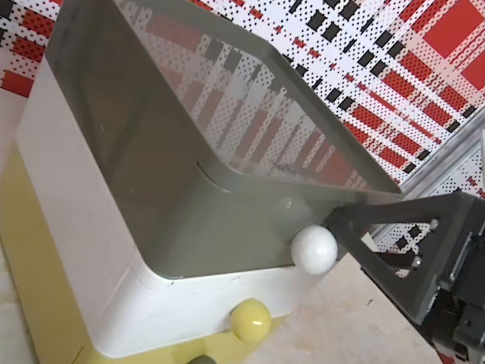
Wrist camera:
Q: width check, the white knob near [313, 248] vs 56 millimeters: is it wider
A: No
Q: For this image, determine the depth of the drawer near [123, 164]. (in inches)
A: 9.3
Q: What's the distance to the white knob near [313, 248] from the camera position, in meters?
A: 0.259
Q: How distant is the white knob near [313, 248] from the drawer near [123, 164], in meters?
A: 0.119
